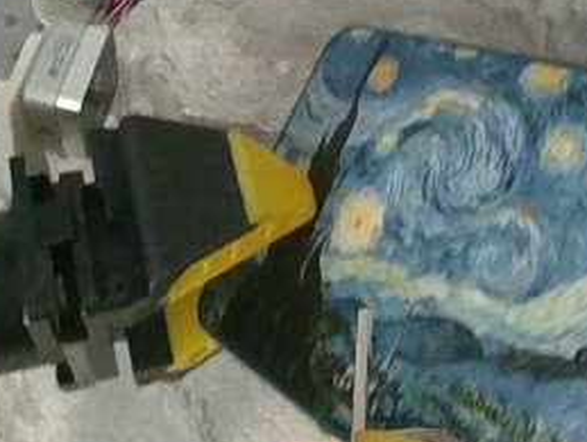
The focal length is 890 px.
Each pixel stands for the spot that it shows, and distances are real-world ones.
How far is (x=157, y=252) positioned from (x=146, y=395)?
232 mm

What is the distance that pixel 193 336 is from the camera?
0.904ft

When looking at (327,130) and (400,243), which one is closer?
(400,243)

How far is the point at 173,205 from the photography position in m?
0.26

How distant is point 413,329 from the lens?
236 millimetres

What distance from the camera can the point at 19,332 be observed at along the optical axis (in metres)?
0.27

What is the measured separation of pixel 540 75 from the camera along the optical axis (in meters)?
0.23

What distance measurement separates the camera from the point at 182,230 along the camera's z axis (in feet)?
0.85

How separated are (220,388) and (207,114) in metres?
0.17

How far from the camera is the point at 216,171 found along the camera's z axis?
26.8 cm

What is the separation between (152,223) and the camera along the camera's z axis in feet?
0.85

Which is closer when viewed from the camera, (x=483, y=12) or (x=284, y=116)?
(x=483, y=12)

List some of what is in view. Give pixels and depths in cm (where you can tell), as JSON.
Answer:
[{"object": "tin", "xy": [558, 221], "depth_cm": 21.3}, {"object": "key", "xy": [361, 381]}]

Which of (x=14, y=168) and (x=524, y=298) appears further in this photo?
(x=14, y=168)

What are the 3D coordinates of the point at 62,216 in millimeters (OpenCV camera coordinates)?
(-69, -2, 271)

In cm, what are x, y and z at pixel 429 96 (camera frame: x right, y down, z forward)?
(4.0, -3.7, 26.0)

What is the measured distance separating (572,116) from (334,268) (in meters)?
0.08

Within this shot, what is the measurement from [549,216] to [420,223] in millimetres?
41
